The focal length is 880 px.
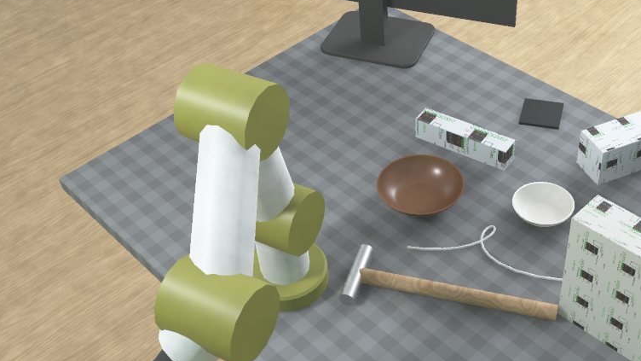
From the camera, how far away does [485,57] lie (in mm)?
1860

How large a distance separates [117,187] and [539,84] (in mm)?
854

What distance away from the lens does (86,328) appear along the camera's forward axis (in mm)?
2457

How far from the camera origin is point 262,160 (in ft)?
3.912

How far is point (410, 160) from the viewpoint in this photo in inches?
62.97

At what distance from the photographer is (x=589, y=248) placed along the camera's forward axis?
1220mm

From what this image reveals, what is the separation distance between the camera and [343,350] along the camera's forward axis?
1343 millimetres

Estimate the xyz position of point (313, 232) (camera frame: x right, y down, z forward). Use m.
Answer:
(-0.011, 0.079, 1.352)

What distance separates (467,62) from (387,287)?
0.640 metres

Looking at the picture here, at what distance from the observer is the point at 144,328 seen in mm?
2438

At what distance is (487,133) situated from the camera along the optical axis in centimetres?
161.0

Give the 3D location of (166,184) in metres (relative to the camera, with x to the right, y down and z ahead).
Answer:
(-0.287, 0.008, 1.654)

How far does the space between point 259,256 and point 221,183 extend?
322 millimetres

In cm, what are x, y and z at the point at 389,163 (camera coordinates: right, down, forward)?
(12.5, -3.1, 158.8)

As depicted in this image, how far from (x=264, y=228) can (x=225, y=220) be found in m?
0.234

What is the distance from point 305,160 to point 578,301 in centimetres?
59.3

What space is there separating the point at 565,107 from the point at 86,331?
4.764 ft

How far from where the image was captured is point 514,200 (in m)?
1.507
